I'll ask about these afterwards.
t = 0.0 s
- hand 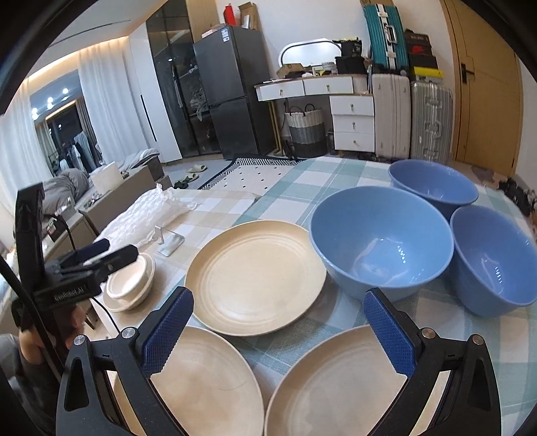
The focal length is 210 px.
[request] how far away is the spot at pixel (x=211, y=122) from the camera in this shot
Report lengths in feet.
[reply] 7.6 feet.
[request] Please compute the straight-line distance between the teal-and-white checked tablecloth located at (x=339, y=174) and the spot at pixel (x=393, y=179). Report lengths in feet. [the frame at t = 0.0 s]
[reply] 0.8 feet.
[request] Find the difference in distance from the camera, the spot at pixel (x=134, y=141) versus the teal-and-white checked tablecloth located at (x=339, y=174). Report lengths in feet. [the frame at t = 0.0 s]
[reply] 7.7 feet.
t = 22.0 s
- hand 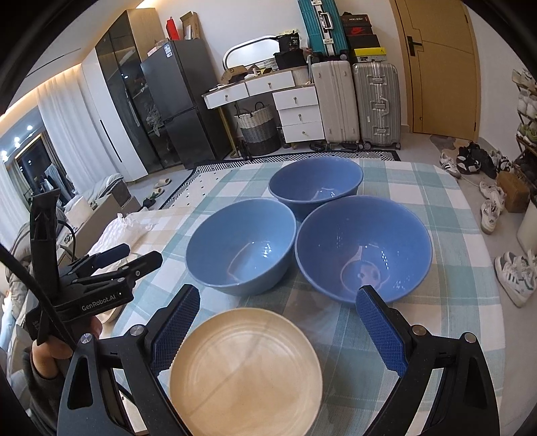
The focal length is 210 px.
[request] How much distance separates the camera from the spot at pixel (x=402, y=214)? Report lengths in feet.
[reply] 0.9 feet.
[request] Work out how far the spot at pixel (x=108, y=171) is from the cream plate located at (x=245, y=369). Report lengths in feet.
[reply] 14.2 feet.
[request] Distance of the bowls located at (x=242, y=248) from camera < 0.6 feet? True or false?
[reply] False.
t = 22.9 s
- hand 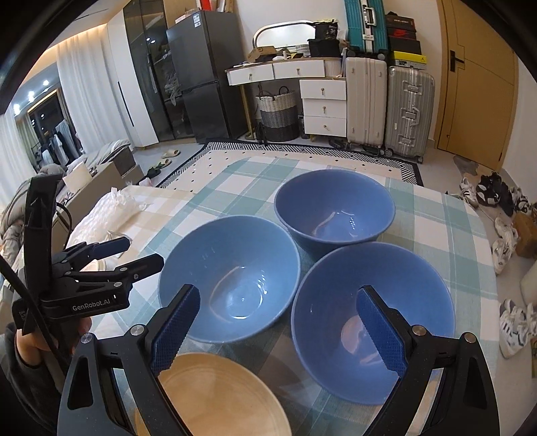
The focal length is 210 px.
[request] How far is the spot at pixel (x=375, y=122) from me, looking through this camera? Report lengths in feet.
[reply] 4.6 feet.
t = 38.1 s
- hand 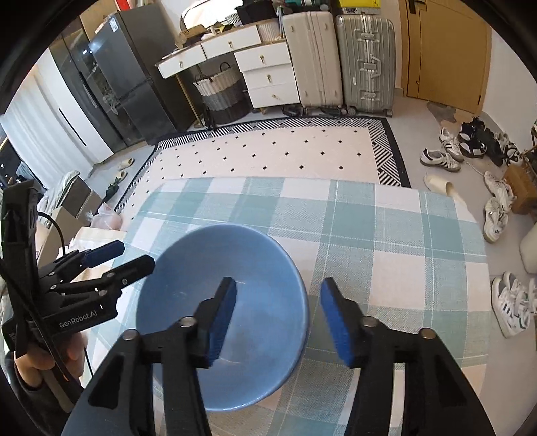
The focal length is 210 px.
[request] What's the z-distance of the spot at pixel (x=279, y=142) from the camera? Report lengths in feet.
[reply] 4.2 feet.
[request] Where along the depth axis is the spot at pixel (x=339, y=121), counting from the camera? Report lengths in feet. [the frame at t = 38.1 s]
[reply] 4.2 feet.
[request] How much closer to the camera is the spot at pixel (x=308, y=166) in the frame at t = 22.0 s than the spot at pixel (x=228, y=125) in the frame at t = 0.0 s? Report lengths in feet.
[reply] 5.6 feet.
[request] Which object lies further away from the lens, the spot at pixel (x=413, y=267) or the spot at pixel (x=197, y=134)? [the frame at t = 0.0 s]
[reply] The spot at pixel (x=197, y=134).
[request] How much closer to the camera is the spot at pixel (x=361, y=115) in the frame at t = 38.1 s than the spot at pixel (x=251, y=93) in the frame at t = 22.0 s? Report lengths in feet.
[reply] 1.0 feet.
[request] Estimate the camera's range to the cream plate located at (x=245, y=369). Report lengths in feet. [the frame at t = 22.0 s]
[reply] 0.8 feet.
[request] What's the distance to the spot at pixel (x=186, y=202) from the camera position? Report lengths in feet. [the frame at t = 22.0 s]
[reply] 5.8 feet.
